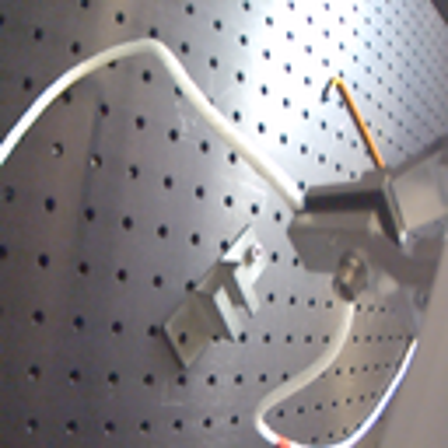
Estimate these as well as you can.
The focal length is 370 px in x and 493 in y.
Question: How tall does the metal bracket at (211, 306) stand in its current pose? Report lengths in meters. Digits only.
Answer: 0.028

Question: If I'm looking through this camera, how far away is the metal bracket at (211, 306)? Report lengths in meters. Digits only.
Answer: 0.240

